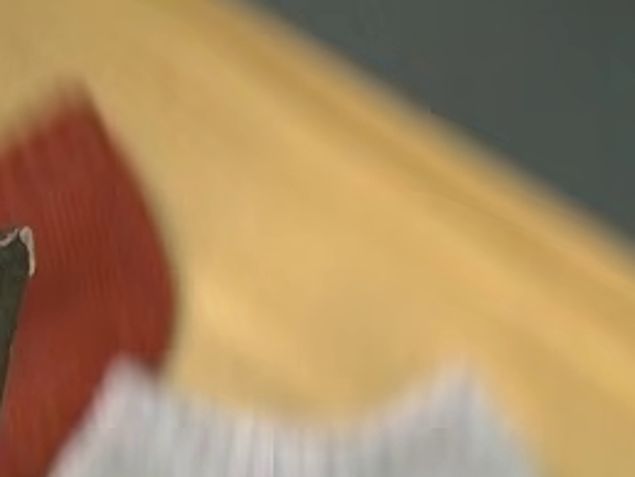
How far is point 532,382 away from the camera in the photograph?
0.191m

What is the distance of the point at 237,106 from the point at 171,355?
0.057m

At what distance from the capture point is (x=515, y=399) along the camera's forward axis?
0.622ft

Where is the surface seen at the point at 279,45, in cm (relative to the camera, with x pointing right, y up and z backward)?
(-0.9, 4.5, -21.8)

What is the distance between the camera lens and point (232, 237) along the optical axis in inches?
7.86

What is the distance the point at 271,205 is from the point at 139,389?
0.153 ft

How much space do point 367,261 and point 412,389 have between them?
2.7 cm

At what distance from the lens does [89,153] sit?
20.3 centimetres

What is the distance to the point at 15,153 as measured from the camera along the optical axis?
202mm

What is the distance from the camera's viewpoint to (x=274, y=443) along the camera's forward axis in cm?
18.3

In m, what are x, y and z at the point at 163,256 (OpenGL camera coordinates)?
(-0.032, -0.003, -0.197)

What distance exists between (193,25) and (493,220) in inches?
3.18

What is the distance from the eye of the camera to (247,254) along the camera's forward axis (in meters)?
0.199

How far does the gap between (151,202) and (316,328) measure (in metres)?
0.043

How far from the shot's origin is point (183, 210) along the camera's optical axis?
0.660 ft

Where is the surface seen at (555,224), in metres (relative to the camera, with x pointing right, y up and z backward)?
(0.049, 0.003, -0.204)

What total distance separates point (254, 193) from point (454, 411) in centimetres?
6.0

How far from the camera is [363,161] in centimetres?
20.8
